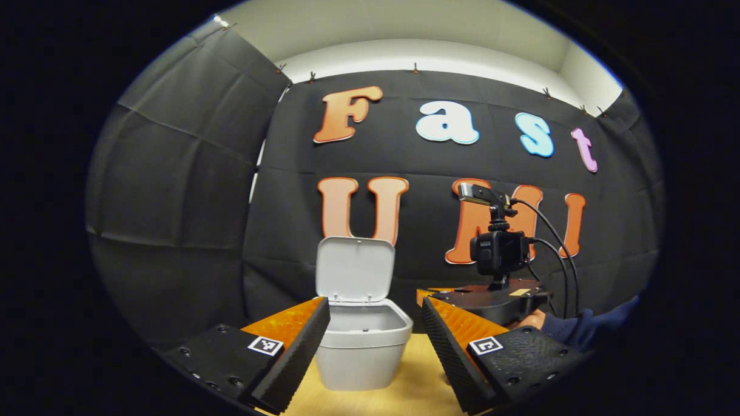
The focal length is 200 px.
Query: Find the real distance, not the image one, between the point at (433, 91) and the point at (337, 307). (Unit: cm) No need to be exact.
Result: 106 centimeters
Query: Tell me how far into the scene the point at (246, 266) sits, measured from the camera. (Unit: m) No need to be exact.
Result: 0.68 meters
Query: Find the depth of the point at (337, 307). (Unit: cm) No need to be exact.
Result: 50 centimeters
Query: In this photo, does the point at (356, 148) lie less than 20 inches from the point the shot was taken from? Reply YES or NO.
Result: NO
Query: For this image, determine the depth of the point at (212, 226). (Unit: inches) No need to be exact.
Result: 21 inches
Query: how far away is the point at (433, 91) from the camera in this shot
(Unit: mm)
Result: 727 millimeters
